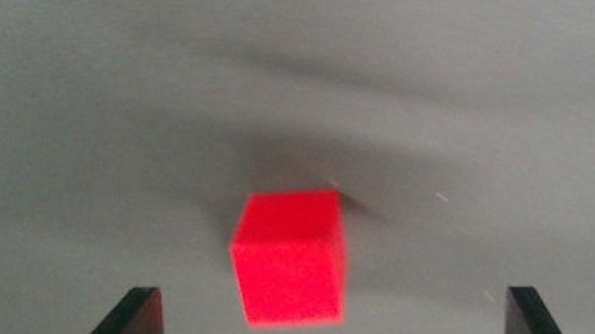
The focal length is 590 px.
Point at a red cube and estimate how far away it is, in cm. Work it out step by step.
Pixel: (287, 249)
Opposite edges: (284, 194), (291, 325)
Span in pixels = sqrt((291 - 284)^2 + (325 - 194)^2) = 131 px
Actual span: about 4.7 cm
Depth = focal length * actual span / span in pixels = 590 * 4.7 / 131 = 21.2 cm
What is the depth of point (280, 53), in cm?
21.0
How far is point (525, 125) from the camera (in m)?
0.218
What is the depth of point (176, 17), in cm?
20.6
